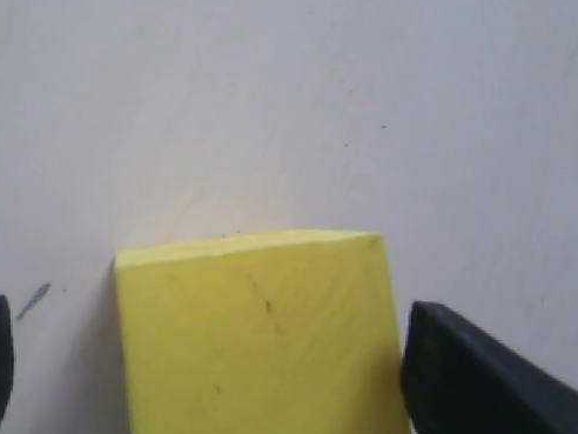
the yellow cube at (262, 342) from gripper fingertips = 0.9cm
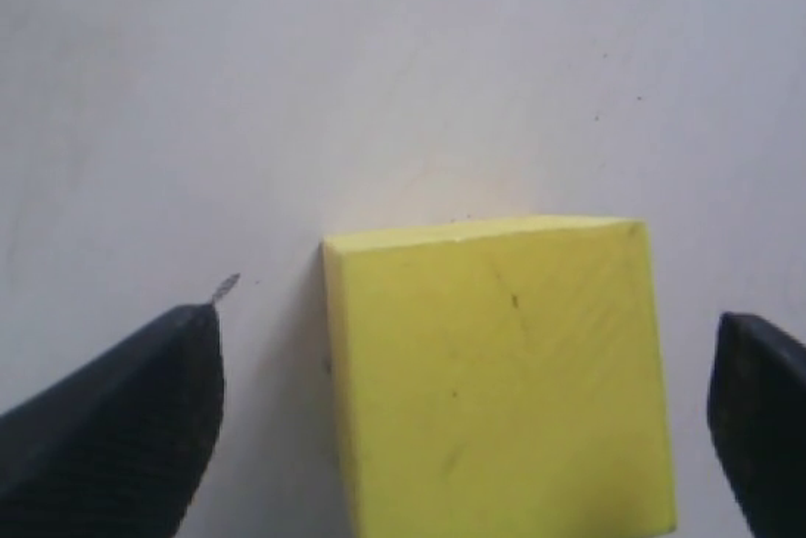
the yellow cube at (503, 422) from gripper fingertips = 1.6cm
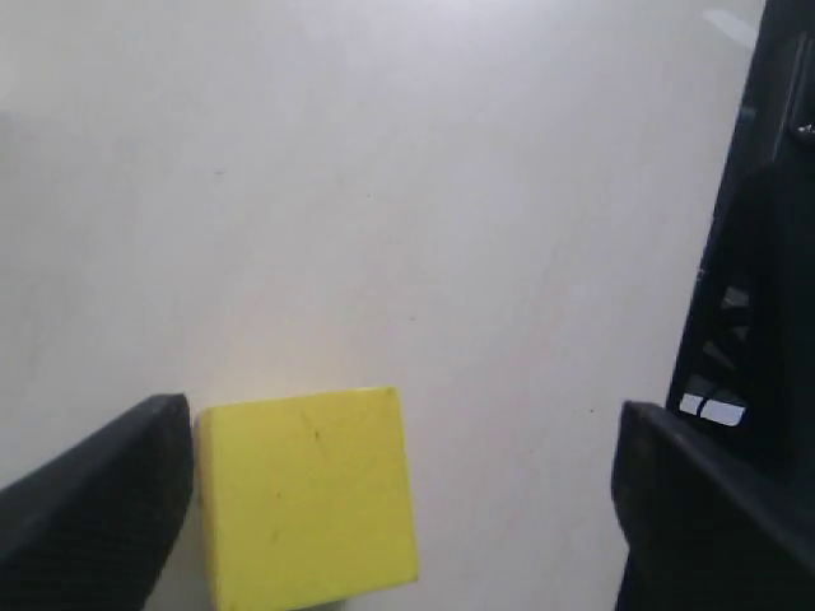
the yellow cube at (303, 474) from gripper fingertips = 7.8cm
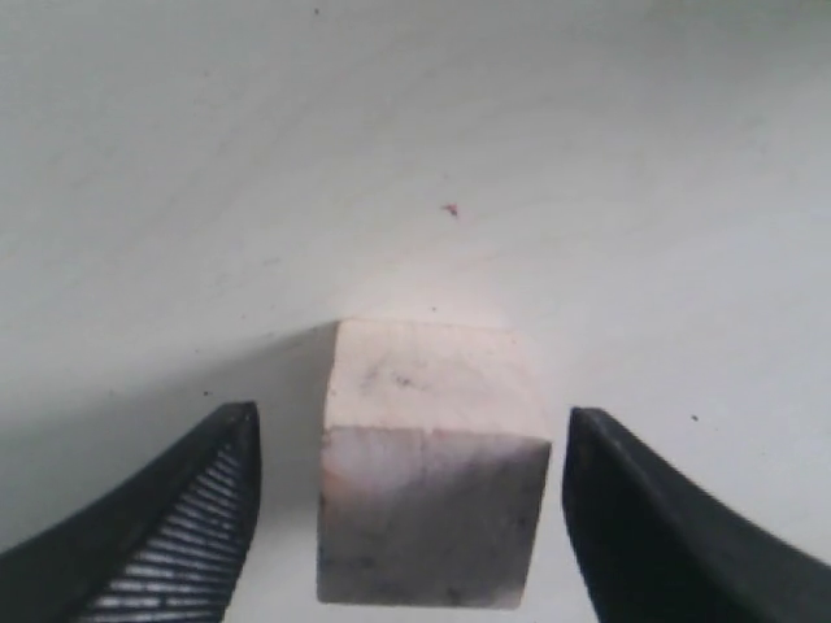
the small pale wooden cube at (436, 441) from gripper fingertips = 1.6cm
